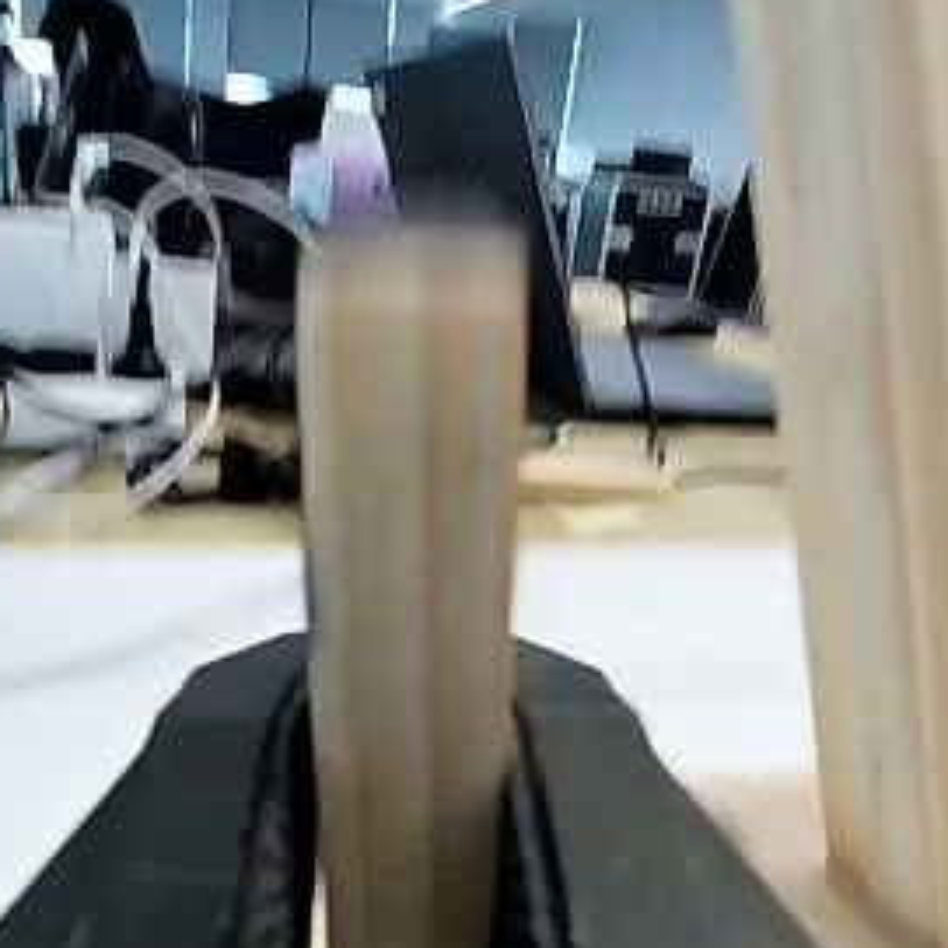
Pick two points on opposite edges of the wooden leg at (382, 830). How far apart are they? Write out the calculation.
Physical size ~ 1.2 cm
Edges: (320, 830), (494, 830)
Size in the image = 494 - 320 = 174 px
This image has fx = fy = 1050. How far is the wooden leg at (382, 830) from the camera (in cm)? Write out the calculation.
Depth = focal length * physical size / size in the image = 1050 * 1.2 / 174 = 7.2 cm
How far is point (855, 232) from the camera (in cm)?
14.3
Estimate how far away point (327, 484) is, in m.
0.07
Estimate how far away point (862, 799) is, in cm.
18.5
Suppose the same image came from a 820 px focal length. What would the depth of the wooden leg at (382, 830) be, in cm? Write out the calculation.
Depth = focal length * physical size / size in the image = 820 * 1.2 / 174 = 5.7 cm
